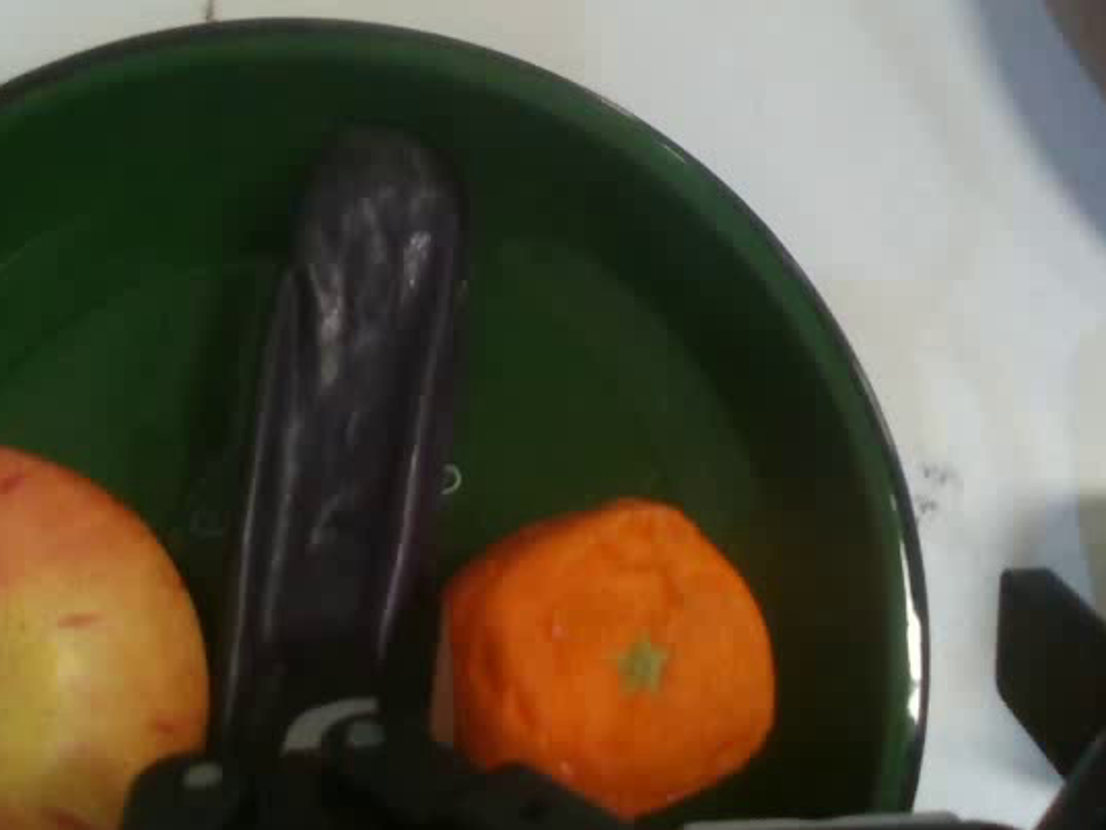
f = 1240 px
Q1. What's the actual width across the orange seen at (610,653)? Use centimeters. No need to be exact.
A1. 5 cm

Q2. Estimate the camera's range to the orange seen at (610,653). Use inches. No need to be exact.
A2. 8 in

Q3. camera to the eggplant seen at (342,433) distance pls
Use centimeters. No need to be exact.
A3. 21 cm

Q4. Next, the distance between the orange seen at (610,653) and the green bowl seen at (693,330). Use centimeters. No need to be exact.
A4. 8 cm

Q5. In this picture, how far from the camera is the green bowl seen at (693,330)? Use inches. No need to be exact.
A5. 10 in

